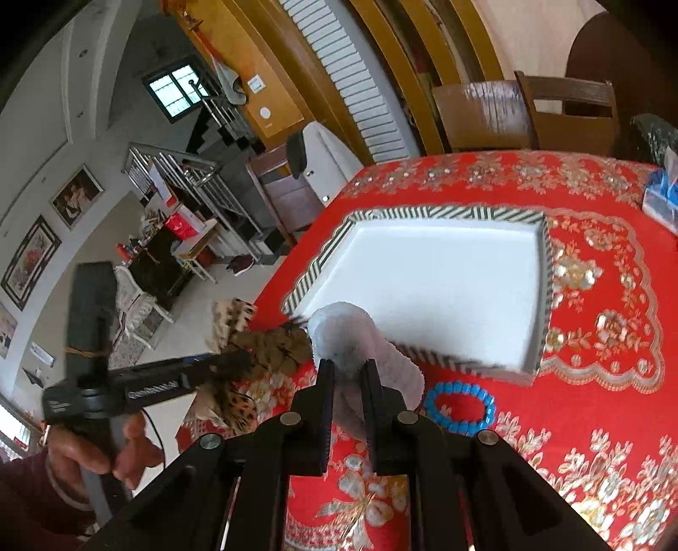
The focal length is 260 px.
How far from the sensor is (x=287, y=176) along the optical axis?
39.25 inches

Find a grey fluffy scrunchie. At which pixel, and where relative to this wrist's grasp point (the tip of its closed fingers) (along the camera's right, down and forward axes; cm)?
[343, 331], offset (0.0, -2.2, -0.3)

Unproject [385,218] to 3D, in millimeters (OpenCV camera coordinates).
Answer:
(75, -140, 428)

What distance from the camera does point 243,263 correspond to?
244.8 centimetres

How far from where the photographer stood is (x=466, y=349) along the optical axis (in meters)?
0.248

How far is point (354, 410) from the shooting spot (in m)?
0.131

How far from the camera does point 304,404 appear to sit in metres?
0.089

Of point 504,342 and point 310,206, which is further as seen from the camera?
point 310,206

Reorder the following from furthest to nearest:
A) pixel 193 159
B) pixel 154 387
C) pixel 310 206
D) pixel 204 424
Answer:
1. pixel 193 159
2. pixel 310 206
3. pixel 204 424
4. pixel 154 387

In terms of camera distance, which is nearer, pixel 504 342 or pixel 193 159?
pixel 504 342

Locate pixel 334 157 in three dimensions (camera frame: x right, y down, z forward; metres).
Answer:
(-0.026, -0.535, 0.868)

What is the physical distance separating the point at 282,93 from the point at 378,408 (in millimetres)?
1298

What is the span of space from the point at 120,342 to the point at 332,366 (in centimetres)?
346.0

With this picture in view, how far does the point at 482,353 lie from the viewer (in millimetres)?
236

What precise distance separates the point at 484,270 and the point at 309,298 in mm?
257

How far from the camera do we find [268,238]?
89.63 inches

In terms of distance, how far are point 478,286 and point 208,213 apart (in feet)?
9.252

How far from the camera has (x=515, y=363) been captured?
0.210 m
